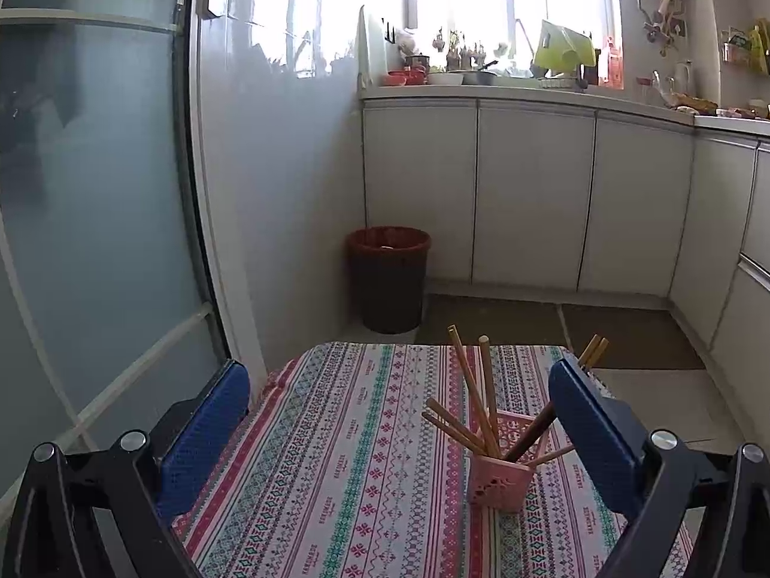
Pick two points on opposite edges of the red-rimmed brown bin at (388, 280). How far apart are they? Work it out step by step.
Actual size ≈ 37.3 cm
Edge pixels: (377, 332), (389, 225)
Size in pixels = sqrt((389 - 377)^2 + (332 - 225)^2) = 108 px
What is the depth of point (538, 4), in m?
1.434
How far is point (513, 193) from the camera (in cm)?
120.1
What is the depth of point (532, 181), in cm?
116.7
